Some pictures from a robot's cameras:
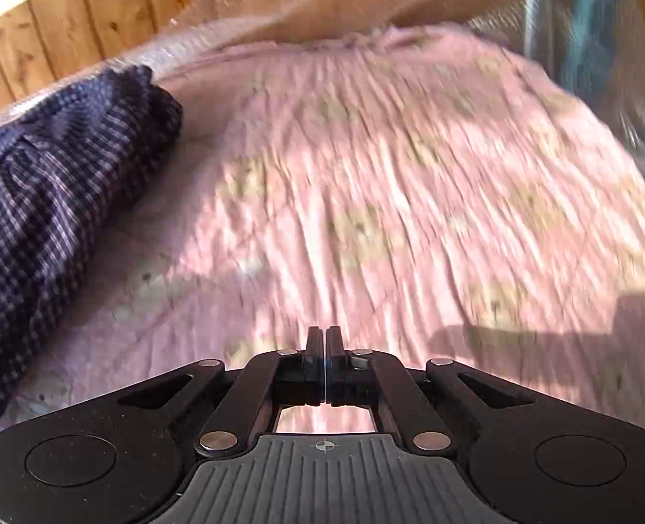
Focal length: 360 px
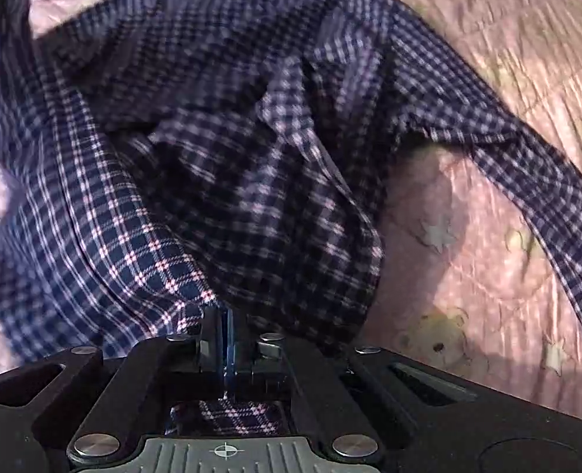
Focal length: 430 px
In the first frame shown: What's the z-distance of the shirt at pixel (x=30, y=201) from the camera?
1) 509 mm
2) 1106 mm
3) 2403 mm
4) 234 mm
4)
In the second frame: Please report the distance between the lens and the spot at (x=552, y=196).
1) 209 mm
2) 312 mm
2)
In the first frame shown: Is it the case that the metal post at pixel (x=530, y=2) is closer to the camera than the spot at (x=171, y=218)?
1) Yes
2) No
2)
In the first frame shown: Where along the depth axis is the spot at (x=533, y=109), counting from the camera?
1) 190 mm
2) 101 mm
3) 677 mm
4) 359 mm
4)
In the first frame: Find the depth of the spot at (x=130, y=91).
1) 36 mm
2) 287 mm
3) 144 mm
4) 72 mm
2)
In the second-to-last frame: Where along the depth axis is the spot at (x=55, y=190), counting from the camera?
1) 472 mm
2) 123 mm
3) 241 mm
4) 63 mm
3)
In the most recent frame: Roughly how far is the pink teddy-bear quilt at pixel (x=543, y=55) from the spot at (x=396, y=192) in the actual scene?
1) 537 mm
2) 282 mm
2)
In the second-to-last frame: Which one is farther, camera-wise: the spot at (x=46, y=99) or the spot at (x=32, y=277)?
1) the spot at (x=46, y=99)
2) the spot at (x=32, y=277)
1)
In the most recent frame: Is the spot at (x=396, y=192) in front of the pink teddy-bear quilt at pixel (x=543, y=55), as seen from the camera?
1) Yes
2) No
1)
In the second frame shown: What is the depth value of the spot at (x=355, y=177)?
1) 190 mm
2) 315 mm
2)
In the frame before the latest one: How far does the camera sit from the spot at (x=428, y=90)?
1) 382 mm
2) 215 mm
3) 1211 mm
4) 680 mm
1)
